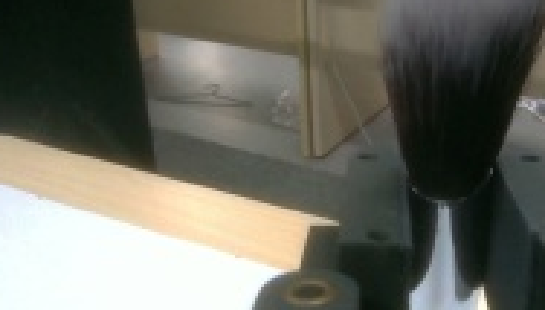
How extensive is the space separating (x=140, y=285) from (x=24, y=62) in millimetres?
1228

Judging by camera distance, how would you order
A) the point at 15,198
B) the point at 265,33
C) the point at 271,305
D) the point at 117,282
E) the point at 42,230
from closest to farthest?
the point at 271,305 < the point at 117,282 < the point at 42,230 < the point at 15,198 < the point at 265,33

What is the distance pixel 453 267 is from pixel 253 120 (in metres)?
2.177

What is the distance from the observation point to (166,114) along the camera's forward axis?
2366 mm

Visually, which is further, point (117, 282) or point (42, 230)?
point (42, 230)

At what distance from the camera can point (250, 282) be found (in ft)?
1.420

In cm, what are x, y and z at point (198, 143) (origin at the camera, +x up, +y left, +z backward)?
(3.9, 23.0, -214.4)

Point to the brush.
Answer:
(465,47)

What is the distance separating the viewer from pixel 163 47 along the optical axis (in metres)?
2.988

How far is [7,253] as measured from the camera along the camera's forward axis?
488mm

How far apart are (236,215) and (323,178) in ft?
4.434

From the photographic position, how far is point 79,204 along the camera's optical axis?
1.882 ft

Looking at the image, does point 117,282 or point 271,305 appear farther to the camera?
point 117,282

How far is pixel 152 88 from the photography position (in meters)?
2.597

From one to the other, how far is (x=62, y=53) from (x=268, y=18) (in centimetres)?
55.9

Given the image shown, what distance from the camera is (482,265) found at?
0.087m

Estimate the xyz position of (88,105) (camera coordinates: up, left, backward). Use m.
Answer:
(0.116, 0.417, -1.565)

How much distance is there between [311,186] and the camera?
1.840m
